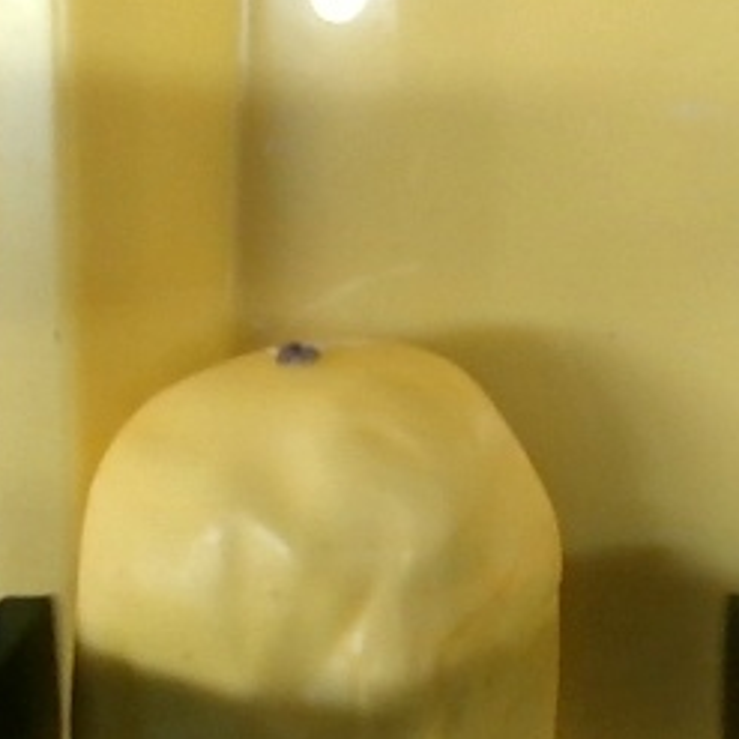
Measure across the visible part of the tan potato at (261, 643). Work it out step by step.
True size ≈ 6.0 cm
Opposite edges: (76, 643), (557, 643)
Size in the image = 557 − 76 = 481 px
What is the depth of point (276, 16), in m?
0.170
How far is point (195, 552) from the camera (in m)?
0.131
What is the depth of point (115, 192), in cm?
16.1
